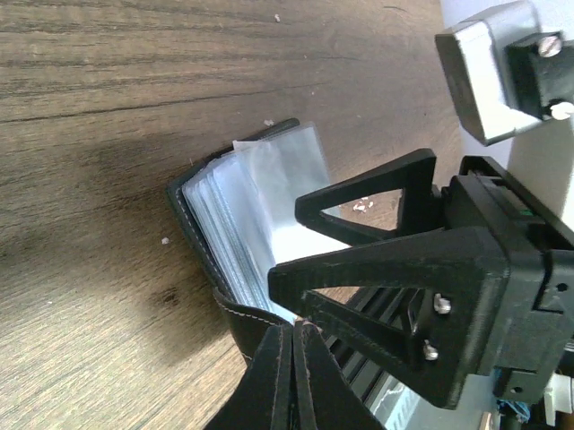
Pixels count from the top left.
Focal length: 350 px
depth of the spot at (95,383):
144mm
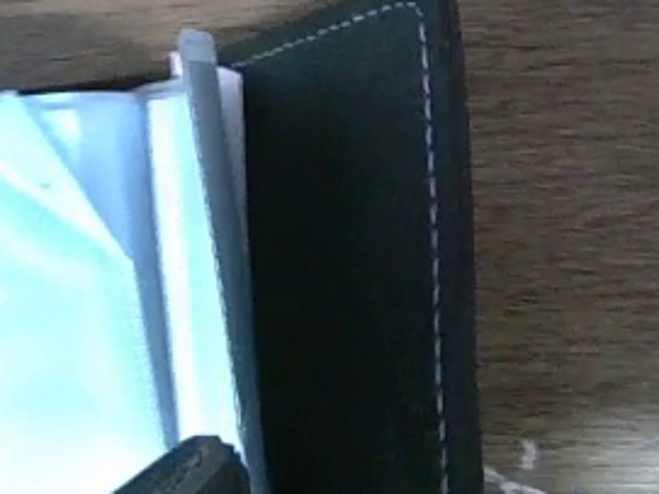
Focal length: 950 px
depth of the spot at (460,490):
105mm
